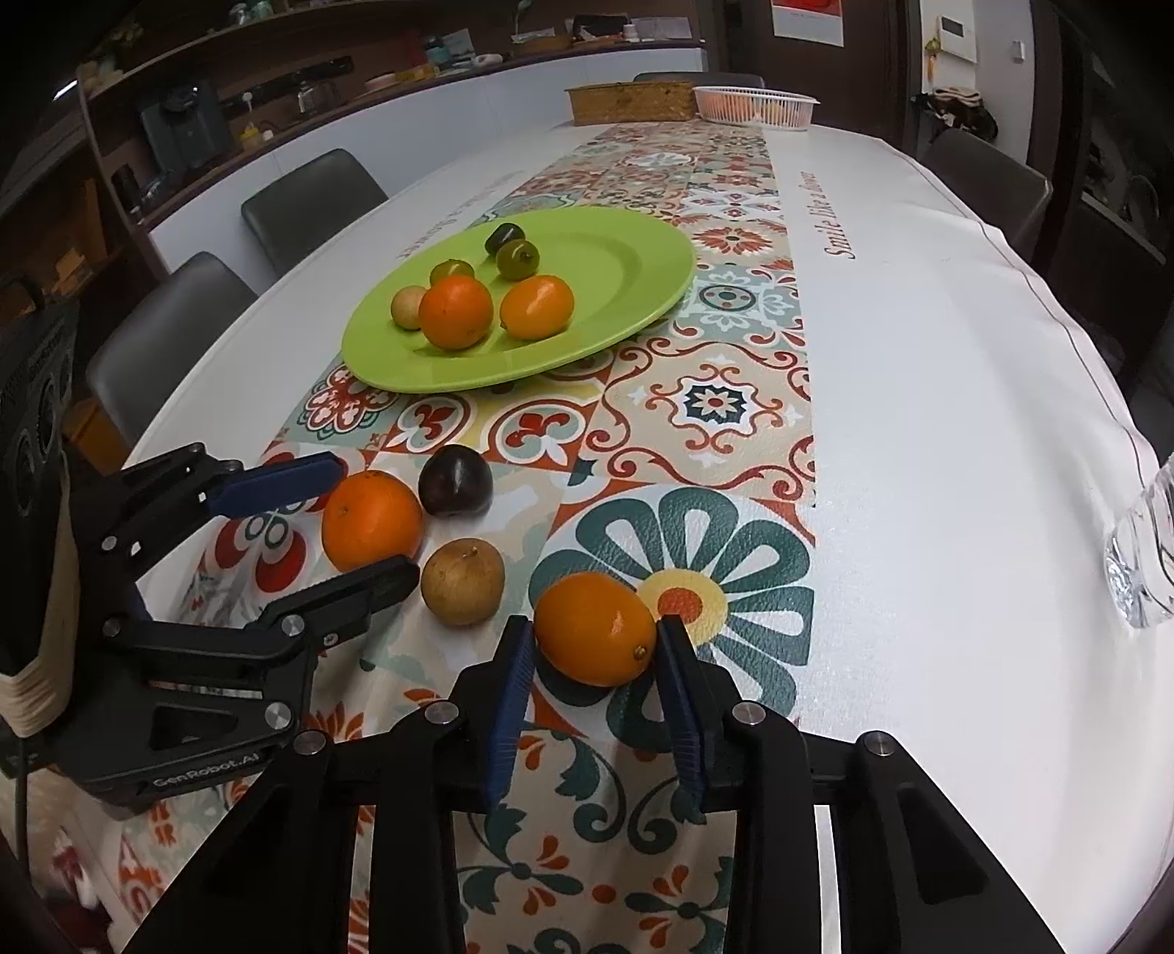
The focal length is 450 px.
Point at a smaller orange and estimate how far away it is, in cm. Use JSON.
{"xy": [536, 310], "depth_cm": 20.2}
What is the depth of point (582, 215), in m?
0.290
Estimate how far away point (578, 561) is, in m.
0.152
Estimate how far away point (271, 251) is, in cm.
69.9
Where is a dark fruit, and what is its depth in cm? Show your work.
Position in the image: (454, 478)
Endpoints: (455, 445), (455, 514)
Apparent size = 514 − 445 = 69 px
Real size ≈ 2.6 cm
Distance from the camera = focal length × real size ÷ apparent size = 450 × 2.6 ÷ 69 = 17.0 cm
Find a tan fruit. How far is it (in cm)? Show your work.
Position in the image: (462, 581)
Endpoints: (462, 539), (462, 625)
Apparent size = 625 − 539 = 86 px
Real size ≈ 2.7 cm
Distance from the camera = focal length × real size ÷ apparent size = 450 × 2.7 ÷ 86 = 14.1 cm
